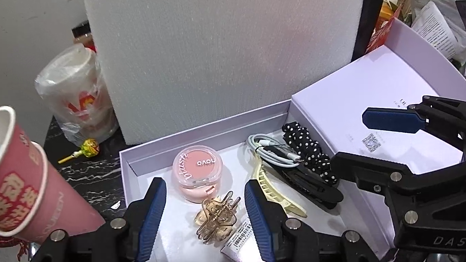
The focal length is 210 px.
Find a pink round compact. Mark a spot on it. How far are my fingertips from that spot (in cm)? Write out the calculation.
Where the fingertips would meet: pixel (202, 184), depth: about 13.1 cm
Pink round compact: pixel (197, 168), depth: about 22.4 cm
Forward = object depth - fingertip depth = 22.4 - 13.1 = 9.3 cm
Right of the fingertips: about -0.6 cm
Down from the fingertips: about 0.8 cm
Total distance = sqrt(forward^2 + right^2 + down^2) = sqrt(9.3^2 + (-0.6)^2 + 0.8^2) = 9.4 cm
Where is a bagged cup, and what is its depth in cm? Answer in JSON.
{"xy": [75, 97], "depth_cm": 23.5}
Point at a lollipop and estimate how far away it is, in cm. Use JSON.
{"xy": [87, 150], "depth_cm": 27.0}
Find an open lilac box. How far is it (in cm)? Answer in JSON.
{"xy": [150, 165], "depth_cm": 24.9}
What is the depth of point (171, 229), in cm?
21.2
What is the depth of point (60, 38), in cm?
34.0
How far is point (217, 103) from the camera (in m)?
0.265
